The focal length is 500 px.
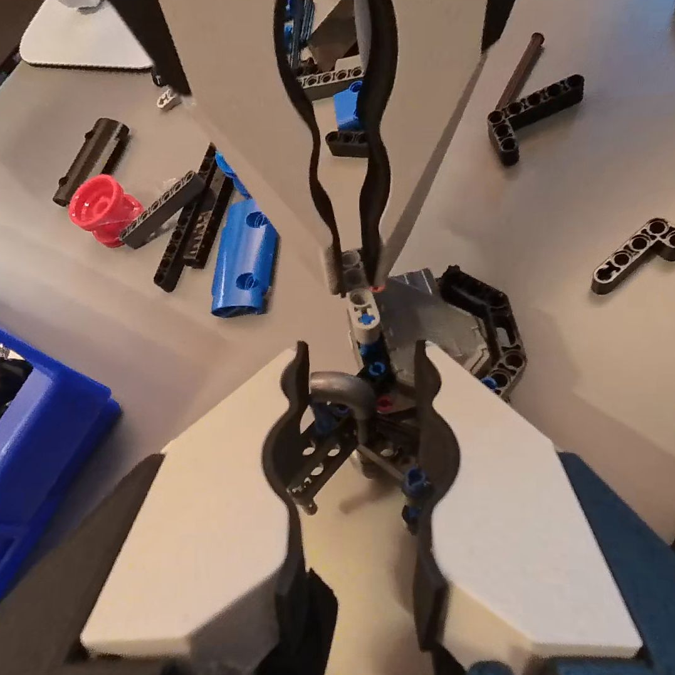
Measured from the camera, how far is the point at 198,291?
0.251 meters

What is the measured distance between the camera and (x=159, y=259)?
10.63 inches

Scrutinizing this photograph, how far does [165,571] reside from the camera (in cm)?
6.9

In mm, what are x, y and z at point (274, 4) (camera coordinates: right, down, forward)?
(-11, -59, 100)

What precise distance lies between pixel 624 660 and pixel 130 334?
0.246 metres

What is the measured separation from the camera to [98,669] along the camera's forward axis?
0.186 feet

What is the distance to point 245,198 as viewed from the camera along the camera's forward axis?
267mm

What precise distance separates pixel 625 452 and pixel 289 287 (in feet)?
0.489

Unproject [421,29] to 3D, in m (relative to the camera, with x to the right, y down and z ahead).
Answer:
(0.017, -0.059, 0.106)

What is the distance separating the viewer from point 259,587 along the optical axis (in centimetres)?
6.6

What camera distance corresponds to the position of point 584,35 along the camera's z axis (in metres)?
0.230

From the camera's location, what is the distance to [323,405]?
143 mm

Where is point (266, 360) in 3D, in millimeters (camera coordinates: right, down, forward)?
(-30, 11, 220)

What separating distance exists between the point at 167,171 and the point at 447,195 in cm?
16.1

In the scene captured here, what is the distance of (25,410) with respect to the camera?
185 mm
